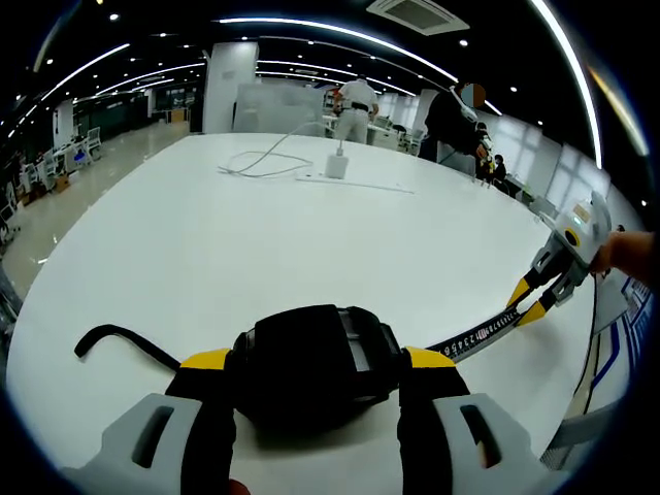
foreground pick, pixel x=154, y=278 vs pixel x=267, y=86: pixel x=154, y=278
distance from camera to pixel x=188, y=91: 331.3 centimeters
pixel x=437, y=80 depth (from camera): 365.7 centimeters
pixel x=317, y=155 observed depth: 62.0 centimeters
